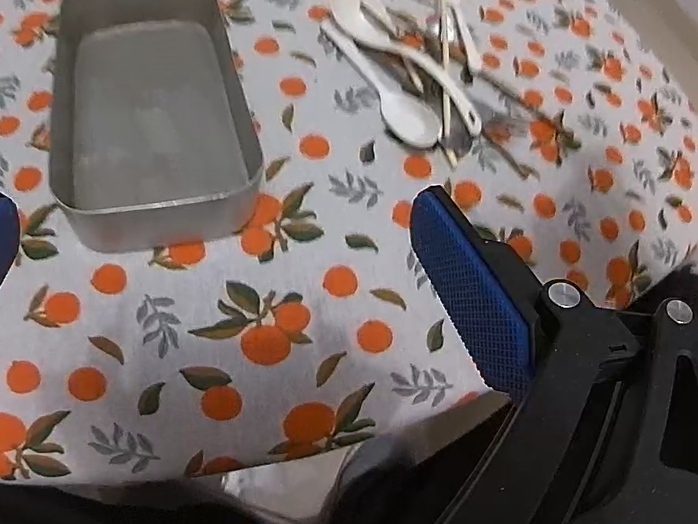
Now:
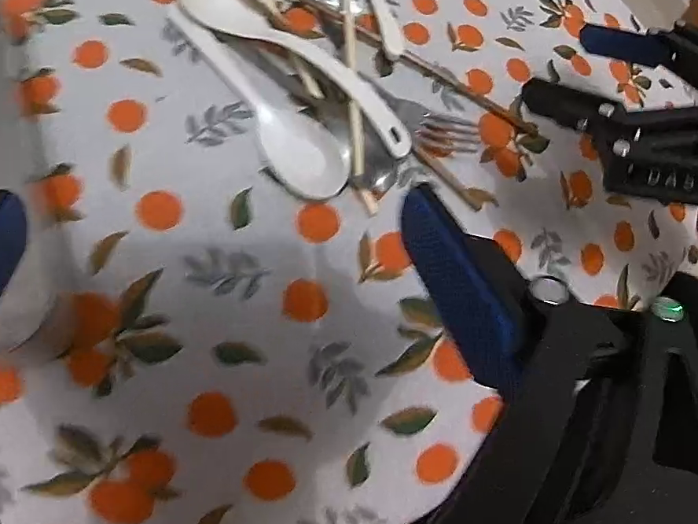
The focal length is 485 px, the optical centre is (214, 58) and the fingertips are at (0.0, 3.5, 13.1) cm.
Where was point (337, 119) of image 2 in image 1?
[434, 104]
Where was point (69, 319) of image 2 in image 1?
[249, 207]
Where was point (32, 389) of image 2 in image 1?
[211, 255]
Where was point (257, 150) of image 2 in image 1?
[380, 118]
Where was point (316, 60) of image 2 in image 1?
[424, 64]
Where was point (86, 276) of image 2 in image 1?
[261, 182]
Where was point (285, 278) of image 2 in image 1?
[394, 198]
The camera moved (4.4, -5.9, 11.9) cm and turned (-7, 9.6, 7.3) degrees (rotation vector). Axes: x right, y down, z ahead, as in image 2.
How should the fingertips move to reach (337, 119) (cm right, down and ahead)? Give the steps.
Match in image 1: (434, 104)
Lens distortion: significant, but it mostly cancels in the depth
With the camera's turn undone = (434, 104) rotated by (7, -9.6, -7.3) degrees = (342, 22)
Disparity in y = 22 − 119 = -97 px
Pixels from centre = 22 − 58 = -36 px
Depth = (focal length × move down − pixels from centre × move ahead) ÷ disparity = (485 × (-5.9) − (-36) × 11.9) ÷ (-97) = (-2861.5 − (-428.4)) ÷ (-97) = -2433.1 ÷ (-97) = 25.1 cm
Right of the camera = (x − centre x) × depth ÷ focal length = (337 − 214) × 25.1 ÷ 485 = 6.4 cm
Down from the camera = (y − centre y) × depth ÷ focal length = (119 − 58) × 25.1 ÷ 485 = 3.2 cm
From the fingertips = (right, down, depth) − fingertips = (6.4, 3.2, 25.1) − (0.0, 3.5, 13.1) = (6.4, -0.3, 12.0) cm
If I closed now, would that point be between the fingertips? no
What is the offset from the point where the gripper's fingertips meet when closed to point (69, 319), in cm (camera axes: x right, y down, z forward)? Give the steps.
Match in image 1: (249, 207)
Lens distortion: too large to triangulate
Depth ≈ 17.6 cm
Right of the camera ≈ -6.1 cm
Down from the camera ≈ 11.0 cm
From the fingertips = (right, down, depth) − fingertips = (-6.1, 11.0, 17.6) − (0.0, 3.5, 13.1) = (-6.1, 7.5, 4.5) cm
If I closed now, would that point be between the fingertips? no
